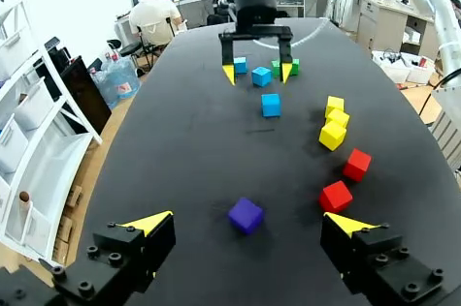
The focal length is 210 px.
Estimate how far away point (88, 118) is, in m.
1.437
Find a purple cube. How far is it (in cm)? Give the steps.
Position in the image: (246, 214)
Endpoints: (236, 228), (255, 204)
Span in pixels = √((255 - 236)² + (228 - 204)²) = 31 px
Actual span ≈ 3.6 cm
Distance = focal length × actual span / span in pixels = 210 × 3.6 / 31 = 24.4 cm
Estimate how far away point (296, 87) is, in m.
0.428
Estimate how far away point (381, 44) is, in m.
1.627
